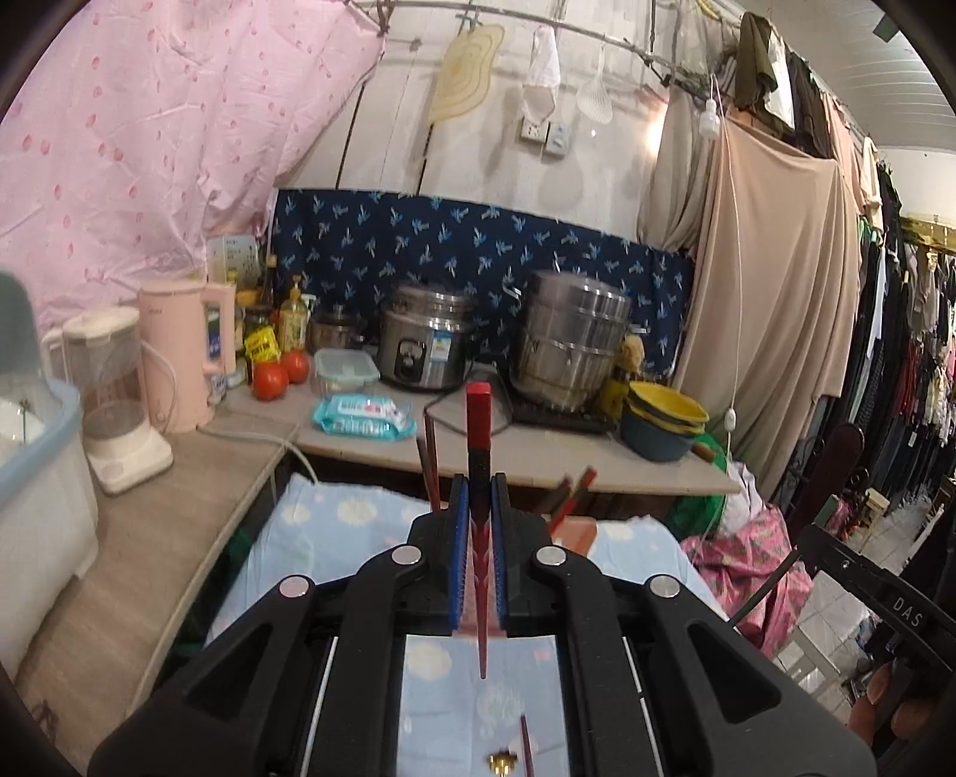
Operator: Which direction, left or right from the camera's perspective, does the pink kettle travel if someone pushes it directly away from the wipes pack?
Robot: Left
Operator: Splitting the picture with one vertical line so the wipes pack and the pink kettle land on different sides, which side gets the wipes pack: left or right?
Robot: Right
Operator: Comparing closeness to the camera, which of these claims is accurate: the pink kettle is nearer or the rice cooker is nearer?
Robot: The pink kettle is nearer
